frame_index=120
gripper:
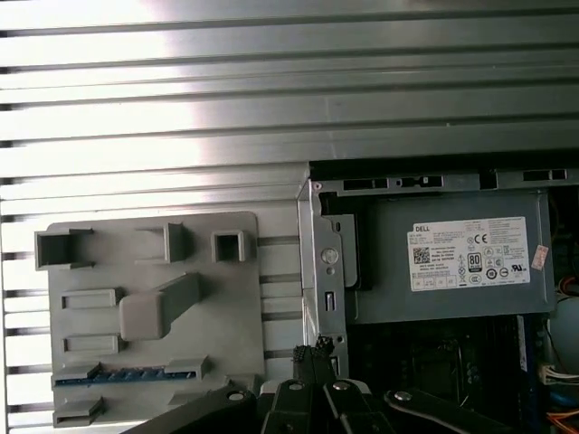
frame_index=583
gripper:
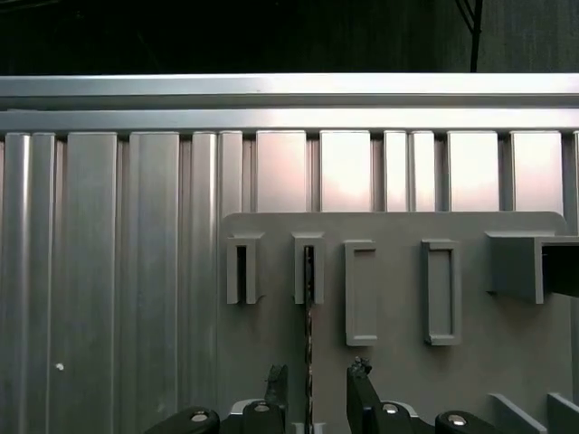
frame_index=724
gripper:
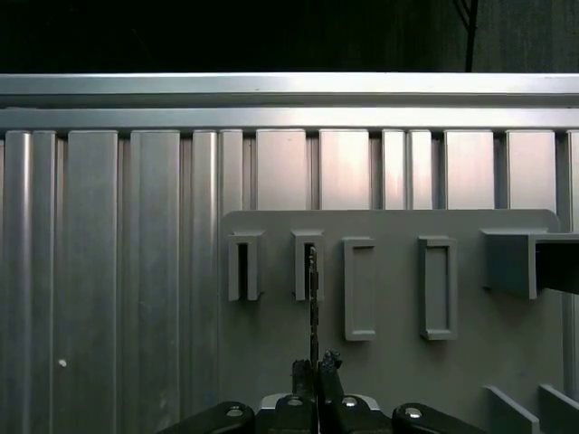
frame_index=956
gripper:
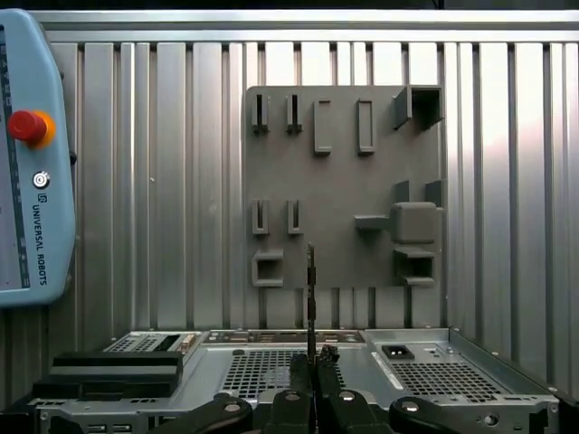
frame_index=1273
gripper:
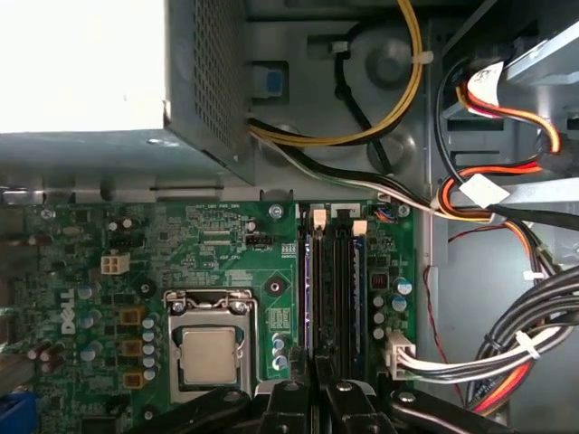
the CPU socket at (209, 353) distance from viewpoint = 20.2 cm
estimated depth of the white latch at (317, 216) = 18.9 cm
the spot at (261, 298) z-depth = 20.6 cm
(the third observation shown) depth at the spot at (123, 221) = 22.1 cm
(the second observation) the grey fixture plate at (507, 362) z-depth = 21.1 cm
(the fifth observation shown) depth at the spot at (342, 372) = 19.2 cm
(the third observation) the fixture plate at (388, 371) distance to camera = 21.5 cm
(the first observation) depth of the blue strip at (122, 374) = 35.4 cm
